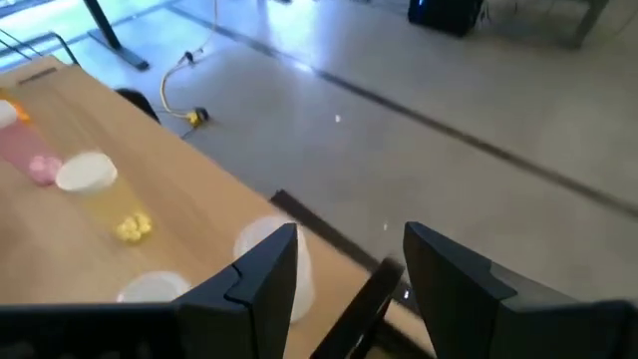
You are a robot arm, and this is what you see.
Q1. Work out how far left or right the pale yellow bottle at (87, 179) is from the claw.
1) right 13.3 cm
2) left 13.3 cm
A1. 2

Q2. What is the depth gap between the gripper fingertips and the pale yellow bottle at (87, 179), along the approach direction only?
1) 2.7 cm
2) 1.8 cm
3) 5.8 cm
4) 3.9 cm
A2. 3

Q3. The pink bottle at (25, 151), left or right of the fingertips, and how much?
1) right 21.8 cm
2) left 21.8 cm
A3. 2

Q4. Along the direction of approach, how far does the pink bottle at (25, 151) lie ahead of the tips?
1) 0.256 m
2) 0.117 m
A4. 2

